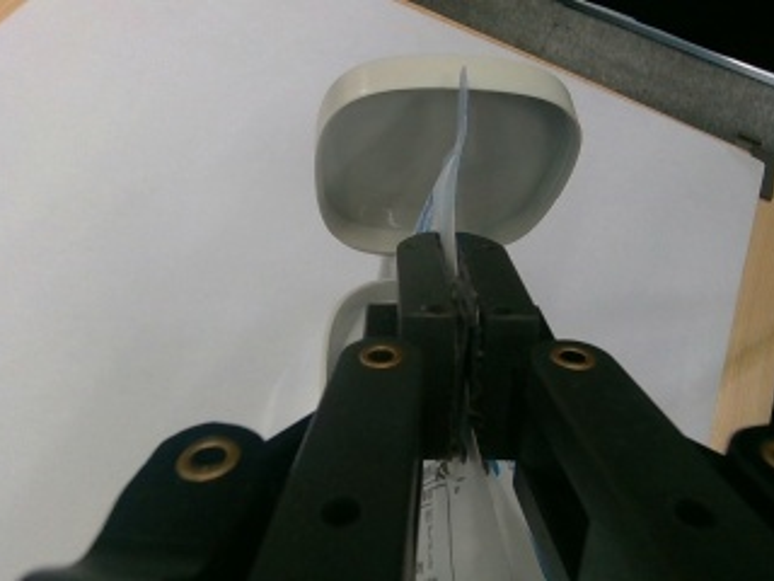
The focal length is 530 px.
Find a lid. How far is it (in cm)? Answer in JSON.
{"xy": [388, 114], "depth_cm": 13.7}
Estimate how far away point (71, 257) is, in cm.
28.3
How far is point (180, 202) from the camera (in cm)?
30.4
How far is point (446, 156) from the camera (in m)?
0.15
